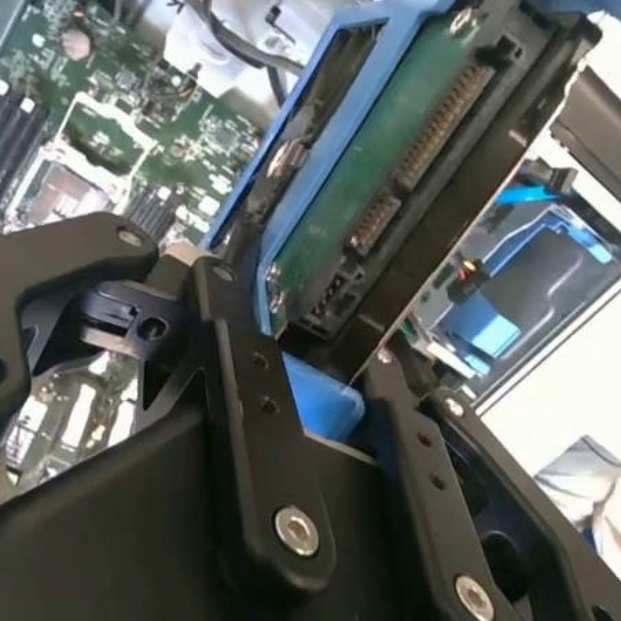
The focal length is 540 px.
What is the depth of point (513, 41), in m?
0.093
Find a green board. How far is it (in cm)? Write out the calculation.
Pixel: (204, 143)
Opposite edges: (86, 152), (158, 57)
Size in pixels = sqrt((158 - 86)**2 + (152 - 57)**2) = 119 px
Real size ~ 9.2 cm
Depth = focal length * real size / size in pixels = 540 * 9.2 / 119 = 41.7 cm
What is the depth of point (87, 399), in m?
0.500
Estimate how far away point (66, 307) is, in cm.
9.2
